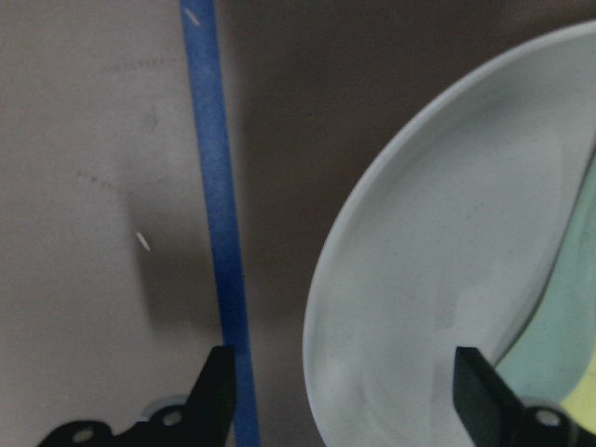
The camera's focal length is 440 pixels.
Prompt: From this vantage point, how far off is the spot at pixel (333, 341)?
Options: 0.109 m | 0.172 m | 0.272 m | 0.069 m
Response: 0.172 m

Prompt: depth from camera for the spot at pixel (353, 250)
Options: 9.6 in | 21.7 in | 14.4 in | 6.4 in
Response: 6.4 in

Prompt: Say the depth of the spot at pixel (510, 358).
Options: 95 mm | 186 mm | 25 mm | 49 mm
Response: 186 mm

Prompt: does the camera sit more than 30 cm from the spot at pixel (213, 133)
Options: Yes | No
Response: No

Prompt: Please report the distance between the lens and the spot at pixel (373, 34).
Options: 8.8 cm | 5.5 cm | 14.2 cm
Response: 14.2 cm

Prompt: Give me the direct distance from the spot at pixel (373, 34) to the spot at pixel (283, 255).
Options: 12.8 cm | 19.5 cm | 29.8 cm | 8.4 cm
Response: 8.4 cm

